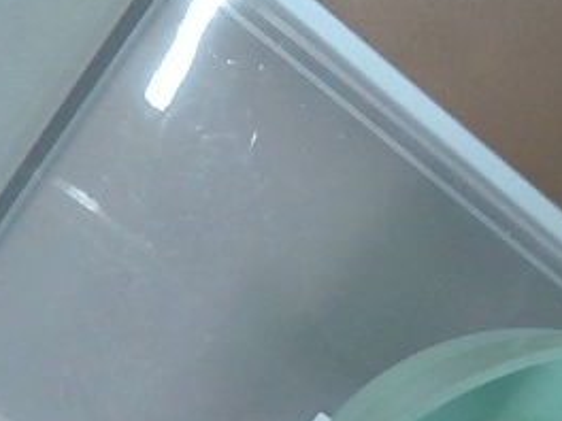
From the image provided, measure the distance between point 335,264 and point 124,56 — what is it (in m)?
0.092

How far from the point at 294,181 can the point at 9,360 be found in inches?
4.55

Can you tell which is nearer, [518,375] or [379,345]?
[518,375]

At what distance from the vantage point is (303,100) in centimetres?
26.0

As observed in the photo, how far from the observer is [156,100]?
262 mm

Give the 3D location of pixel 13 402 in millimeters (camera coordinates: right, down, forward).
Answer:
(-93, 67, 285)

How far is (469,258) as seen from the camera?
0.267m

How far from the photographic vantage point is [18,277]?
276 millimetres

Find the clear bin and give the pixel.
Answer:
(41, 315)

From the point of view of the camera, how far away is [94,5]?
0.230m

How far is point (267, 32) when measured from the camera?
0.256 m

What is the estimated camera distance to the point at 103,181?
0.268 meters

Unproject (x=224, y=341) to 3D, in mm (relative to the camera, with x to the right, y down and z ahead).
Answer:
(-19, 45, 277)

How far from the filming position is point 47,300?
27.7 centimetres

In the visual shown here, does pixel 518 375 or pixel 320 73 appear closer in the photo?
pixel 518 375

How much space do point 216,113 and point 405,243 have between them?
7.3cm

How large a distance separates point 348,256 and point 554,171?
0.071 metres
